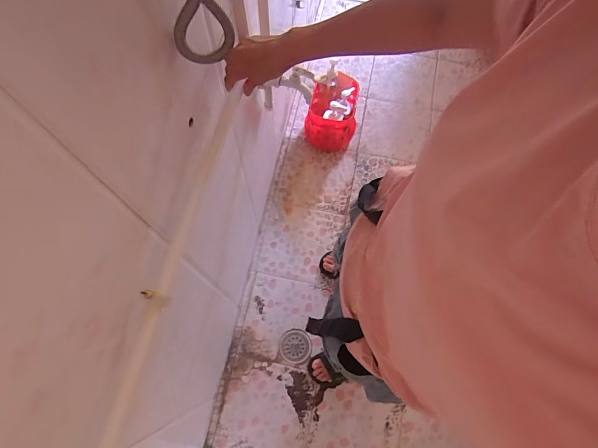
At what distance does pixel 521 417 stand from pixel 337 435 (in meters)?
1.141

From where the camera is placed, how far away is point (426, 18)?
0.408m

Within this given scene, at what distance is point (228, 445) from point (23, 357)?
1041mm

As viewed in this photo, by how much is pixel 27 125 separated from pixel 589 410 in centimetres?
36.1

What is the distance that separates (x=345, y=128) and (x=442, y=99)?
0.553 metres

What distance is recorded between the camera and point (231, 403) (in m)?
1.185

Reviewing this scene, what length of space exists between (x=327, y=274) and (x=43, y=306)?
43.27 inches

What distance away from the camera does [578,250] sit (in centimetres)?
16.7

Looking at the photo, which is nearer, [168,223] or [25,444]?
[25,444]

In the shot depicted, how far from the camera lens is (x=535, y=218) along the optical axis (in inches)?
7.40

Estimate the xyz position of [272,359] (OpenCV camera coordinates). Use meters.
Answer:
(-0.092, 0.468, 1.237)

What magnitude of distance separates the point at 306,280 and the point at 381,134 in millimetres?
730

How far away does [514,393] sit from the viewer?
189 millimetres

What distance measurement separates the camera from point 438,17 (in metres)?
0.402

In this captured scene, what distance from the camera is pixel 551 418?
170 mm

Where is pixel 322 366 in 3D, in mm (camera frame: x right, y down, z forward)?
(79, 474, 1189)

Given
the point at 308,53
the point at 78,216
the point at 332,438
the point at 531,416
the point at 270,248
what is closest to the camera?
the point at 531,416

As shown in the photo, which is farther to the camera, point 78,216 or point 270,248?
point 270,248

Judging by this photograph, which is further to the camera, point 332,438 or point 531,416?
point 332,438

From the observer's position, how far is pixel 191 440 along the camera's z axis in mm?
1093

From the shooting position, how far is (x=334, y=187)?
4.758 ft

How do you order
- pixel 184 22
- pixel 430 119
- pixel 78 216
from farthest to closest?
pixel 430 119
pixel 184 22
pixel 78 216

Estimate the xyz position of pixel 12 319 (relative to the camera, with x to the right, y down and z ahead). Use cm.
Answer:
(-21.3, 7.1, 26.7)
